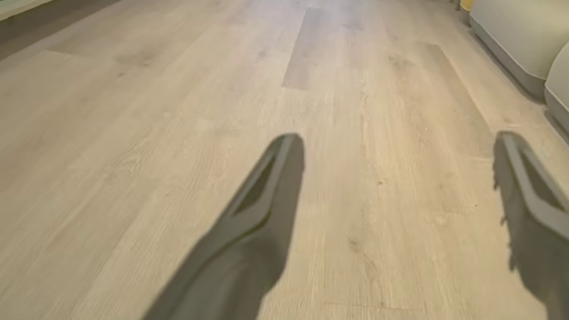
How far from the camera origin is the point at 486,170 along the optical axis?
1300 mm

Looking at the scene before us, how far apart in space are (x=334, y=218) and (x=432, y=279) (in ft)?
0.814

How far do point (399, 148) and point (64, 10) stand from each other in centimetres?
142.5

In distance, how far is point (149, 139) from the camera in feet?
4.163

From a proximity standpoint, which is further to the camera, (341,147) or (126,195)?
(341,147)

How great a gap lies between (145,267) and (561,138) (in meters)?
1.339

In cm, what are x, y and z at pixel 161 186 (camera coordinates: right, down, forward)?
(-24.9, 4.9, 112.0)

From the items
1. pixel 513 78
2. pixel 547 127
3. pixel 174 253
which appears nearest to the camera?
pixel 174 253

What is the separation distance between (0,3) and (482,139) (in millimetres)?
1395

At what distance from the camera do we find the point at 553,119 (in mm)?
1669

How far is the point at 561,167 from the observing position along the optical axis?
1342 millimetres

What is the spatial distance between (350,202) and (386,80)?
84.5 centimetres

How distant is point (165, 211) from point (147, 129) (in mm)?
340

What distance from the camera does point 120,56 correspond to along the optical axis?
1687mm

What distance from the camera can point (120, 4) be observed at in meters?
2.180

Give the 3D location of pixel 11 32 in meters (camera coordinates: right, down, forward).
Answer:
(-0.867, -0.418, 1.747)

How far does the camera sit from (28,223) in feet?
3.253

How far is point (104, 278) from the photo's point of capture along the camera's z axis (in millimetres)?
895

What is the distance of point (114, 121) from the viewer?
1.326 metres

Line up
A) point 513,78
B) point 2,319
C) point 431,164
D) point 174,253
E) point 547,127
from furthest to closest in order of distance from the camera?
point 513,78 > point 547,127 > point 431,164 > point 174,253 > point 2,319

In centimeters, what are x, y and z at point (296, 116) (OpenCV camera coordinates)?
(3.5, -13.0, 146.4)

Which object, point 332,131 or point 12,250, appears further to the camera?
point 332,131
